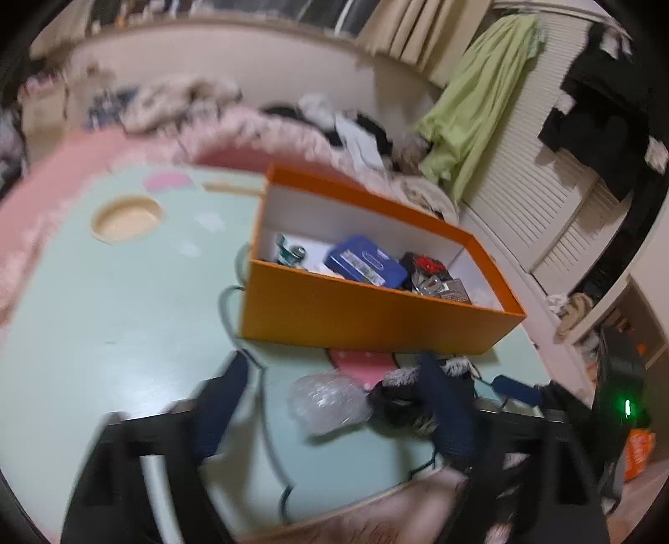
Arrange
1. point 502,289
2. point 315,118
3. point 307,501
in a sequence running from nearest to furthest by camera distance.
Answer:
point 307,501, point 502,289, point 315,118

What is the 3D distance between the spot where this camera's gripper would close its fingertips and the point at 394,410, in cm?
5.5

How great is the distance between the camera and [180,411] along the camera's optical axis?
0.066 metres

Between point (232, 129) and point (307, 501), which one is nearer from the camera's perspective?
point (307, 501)

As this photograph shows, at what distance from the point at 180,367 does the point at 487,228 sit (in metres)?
1.121

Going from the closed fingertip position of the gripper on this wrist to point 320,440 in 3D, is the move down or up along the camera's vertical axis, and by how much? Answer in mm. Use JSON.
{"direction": "down", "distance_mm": 58}

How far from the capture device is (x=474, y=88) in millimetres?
741

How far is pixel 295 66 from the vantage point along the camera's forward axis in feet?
2.995

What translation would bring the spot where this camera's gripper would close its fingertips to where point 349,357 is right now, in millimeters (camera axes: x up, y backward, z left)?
(-19, -55, -11)

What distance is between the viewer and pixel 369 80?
1.034 metres

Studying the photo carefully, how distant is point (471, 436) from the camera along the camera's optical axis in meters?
0.064

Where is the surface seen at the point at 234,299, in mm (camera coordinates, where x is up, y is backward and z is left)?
(-11, -180, 73)

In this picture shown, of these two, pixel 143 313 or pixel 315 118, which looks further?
pixel 315 118

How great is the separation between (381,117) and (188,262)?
141.7cm

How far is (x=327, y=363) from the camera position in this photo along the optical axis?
175 mm

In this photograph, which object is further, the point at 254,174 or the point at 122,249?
the point at 254,174

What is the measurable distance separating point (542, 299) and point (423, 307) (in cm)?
83.9

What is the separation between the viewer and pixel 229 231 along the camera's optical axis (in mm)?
227

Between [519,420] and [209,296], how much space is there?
0.195 metres

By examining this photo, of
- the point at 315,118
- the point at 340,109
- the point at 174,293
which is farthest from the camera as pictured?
the point at 340,109

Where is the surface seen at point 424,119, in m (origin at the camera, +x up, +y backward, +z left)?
(0.744, -0.938, -0.405)

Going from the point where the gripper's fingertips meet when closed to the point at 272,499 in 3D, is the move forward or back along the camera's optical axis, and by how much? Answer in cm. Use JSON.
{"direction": "back", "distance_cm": 3.2}

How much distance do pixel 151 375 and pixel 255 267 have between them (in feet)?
0.308

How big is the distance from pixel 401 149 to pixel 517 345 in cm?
115.3

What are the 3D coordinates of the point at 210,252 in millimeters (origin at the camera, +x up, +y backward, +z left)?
(28, -202, 106)

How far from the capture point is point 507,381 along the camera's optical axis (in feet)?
0.652

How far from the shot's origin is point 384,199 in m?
0.246
